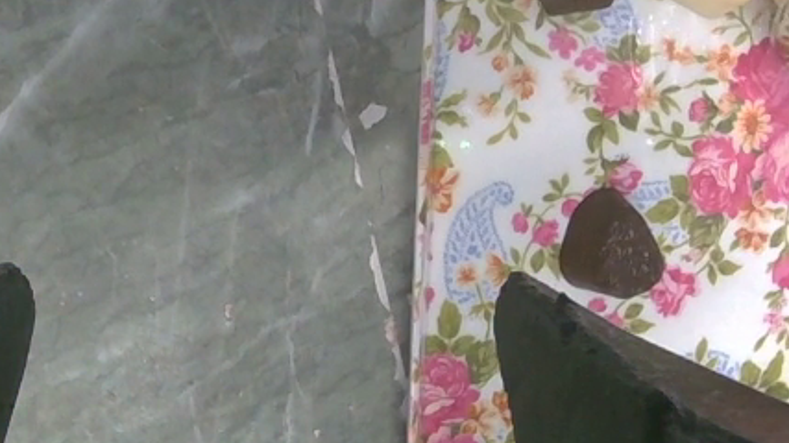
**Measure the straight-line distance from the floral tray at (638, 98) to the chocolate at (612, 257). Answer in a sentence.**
Measured point to point, the floral tray at (638, 98) and the chocolate at (612, 257) are 53 millimetres apart.

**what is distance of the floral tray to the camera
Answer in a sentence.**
The distance from the camera to the floral tray is 257 millimetres.

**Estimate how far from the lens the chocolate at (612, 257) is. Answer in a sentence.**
The image puts the chocolate at (612, 257) at a depth of 249 millimetres.

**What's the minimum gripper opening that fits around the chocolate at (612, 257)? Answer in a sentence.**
Edge to edge, the chocolate at (612, 257) spans 32 millimetres.

